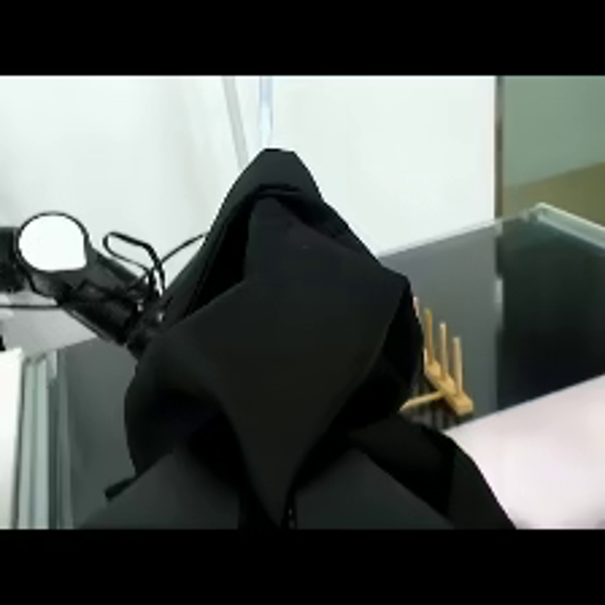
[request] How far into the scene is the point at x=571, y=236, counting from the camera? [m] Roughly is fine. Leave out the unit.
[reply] 1.08
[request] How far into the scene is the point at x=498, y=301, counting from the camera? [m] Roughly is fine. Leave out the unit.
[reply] 0.93
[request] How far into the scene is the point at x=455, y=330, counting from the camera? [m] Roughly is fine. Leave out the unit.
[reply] 0.87
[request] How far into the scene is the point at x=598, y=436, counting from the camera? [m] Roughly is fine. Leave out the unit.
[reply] 0.64
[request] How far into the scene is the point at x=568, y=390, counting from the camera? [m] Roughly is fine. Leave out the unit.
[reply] 0.71
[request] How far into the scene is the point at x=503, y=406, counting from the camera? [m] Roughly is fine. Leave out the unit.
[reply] 0.70
